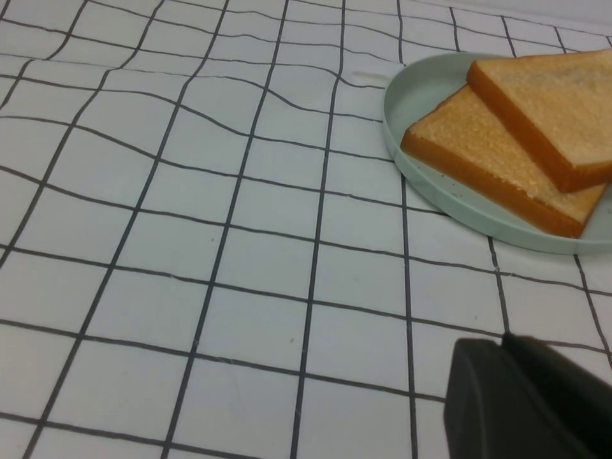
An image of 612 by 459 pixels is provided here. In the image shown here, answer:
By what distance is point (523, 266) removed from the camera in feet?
1.013

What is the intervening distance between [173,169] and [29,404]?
0.480ft

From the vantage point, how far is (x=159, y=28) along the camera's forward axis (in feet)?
1.380

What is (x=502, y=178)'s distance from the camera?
0.329 meters

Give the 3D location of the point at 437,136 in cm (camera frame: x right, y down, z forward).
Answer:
(7.7, -5.5, 34.6)

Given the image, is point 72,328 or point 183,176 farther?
point 183,176

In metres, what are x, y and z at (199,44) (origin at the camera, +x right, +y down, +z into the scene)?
(-0.077, -0.133, 0.413)

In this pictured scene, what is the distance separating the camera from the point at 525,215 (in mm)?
330

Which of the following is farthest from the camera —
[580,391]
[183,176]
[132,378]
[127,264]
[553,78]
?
[553,78]

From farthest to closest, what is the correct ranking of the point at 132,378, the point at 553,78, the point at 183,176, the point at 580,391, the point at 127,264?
the point at 553,78, the point at 183,176, the point at 127,264, the point at 132,378, the point at 580,391

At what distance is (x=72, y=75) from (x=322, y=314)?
224 millimetres

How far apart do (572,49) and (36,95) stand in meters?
0.424

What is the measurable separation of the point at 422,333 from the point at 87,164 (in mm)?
193

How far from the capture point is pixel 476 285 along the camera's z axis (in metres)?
0.293

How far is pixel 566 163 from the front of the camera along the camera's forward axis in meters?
0.324

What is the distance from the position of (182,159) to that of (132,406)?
0.493 feet

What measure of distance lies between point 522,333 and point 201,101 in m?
0.226

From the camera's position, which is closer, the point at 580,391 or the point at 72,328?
the point at 580,391

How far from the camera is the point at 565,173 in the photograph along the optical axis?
0.324 meters

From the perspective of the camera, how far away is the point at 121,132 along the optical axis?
1.070 ft

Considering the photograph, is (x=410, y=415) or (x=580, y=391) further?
(x=410, y=415)

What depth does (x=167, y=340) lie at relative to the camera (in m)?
0.240

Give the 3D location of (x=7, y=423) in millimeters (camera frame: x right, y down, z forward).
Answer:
(-109, 71, 205)
